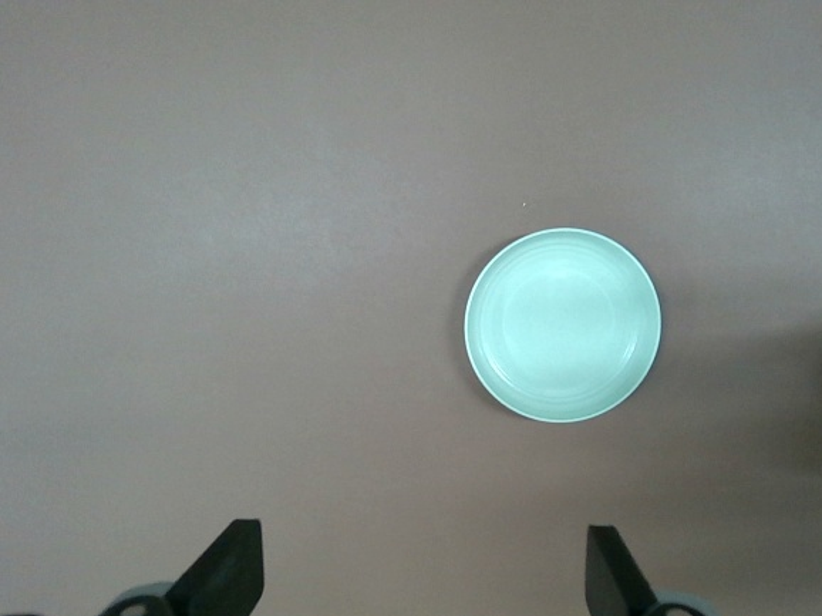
Judging by the image, how wide do you think the pale green button at <563, 309> is?
A) 30.3 cm
B) 6.9 cm
C) 18.5 cm
D) 11.2 cm
C) 18.5 cm
